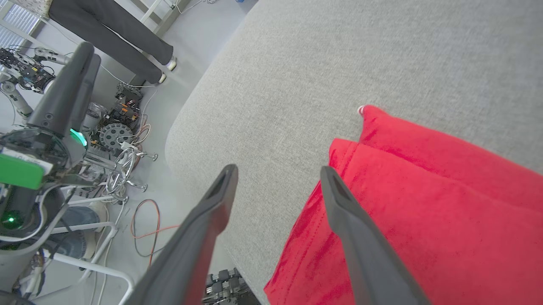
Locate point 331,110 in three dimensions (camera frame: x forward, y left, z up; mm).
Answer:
(211, -63, 41)

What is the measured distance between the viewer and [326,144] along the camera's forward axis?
7.93 inches

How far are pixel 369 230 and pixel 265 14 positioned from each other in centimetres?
44.3

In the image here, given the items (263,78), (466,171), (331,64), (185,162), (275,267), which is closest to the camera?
(466,171)

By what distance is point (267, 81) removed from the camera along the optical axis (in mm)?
299

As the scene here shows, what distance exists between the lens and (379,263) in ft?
0.20

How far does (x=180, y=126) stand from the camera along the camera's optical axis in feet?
1.42

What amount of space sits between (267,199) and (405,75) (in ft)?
0.57

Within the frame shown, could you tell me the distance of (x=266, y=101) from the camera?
284 mm

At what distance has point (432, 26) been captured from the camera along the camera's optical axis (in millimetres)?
180

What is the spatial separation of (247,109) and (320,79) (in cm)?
11.6

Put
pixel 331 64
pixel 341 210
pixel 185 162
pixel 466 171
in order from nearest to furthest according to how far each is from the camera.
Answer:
pixel 341 210
pixel 466 171
pixel 331 64
pixel 185 162

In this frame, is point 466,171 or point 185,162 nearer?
point 466,171

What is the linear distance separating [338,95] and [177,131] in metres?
0.34

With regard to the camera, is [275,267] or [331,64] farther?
[331,64]

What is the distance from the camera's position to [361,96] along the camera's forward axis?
0.643 ft

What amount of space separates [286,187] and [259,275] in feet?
0.28

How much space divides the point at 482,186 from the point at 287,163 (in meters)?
0.15

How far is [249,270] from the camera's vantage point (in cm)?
20.5

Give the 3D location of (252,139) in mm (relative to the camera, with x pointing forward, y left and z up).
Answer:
(274, 23, 15)

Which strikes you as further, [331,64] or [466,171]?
[331,64]

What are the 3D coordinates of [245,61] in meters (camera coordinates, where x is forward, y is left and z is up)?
(0.368, 0.043, 0.158)

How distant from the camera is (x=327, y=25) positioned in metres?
0.27
